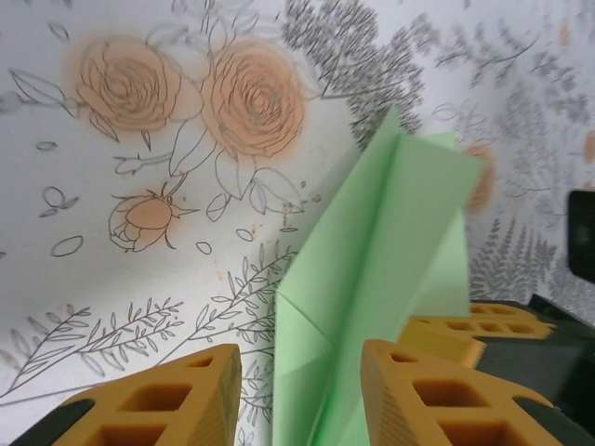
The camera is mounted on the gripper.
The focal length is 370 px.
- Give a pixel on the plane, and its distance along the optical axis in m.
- x=381, y=269, 0.146 meters
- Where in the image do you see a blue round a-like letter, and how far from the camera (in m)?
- The camera can't see the blue round a-like letter from here.
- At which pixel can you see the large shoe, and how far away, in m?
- No large shoe in view, so I can't say.
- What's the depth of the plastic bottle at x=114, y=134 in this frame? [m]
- This image doesn't seem to have a plastic bottle in it.
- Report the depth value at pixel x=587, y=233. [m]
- 0.164 meters.
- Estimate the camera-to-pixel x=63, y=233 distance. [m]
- 0.101 meters.
